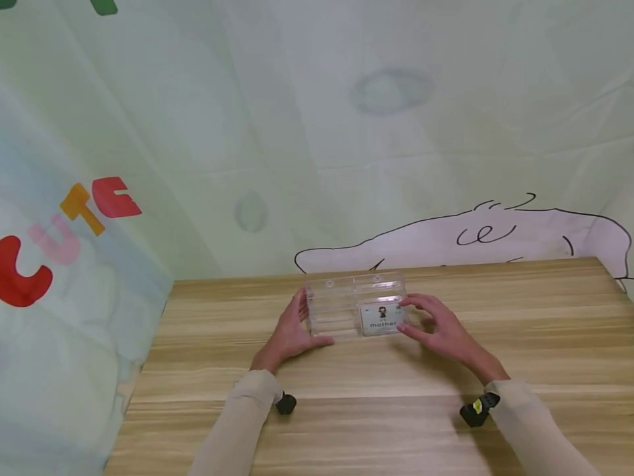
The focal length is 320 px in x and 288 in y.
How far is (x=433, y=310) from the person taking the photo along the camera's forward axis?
57.0 cm

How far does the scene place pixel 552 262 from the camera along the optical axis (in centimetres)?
74.0

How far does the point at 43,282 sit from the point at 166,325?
0.293 m

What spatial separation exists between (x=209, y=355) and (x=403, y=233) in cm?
48.4

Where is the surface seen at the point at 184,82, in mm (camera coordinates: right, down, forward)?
(-173, -225, 419)

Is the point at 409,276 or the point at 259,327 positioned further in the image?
the point at 409,276

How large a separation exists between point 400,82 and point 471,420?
55.6 cm

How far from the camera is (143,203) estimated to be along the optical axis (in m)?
0.596

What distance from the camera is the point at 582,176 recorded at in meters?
0.570

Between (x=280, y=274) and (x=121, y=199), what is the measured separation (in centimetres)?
37.6

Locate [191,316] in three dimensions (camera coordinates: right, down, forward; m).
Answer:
(-0.278, 0.193, 0.706)

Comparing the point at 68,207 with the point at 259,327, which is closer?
the point at 68,207

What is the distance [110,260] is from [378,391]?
0.552 meters

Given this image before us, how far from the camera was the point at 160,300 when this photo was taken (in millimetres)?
730

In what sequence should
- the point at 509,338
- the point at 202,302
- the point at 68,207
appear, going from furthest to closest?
the point at 202,302 > the point at 509,338 > the point at 68,207

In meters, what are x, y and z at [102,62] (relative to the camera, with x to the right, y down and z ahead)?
(-0.272, -0.247, 0.403)

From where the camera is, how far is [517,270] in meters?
0.734

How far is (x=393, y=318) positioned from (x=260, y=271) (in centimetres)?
32.4

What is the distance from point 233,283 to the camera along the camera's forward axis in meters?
0.765

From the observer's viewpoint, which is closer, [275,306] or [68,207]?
[68,207]

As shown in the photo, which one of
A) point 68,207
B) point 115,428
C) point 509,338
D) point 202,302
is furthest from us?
point 202,302

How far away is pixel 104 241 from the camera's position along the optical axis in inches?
22.41

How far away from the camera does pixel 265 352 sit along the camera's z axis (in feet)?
1.890
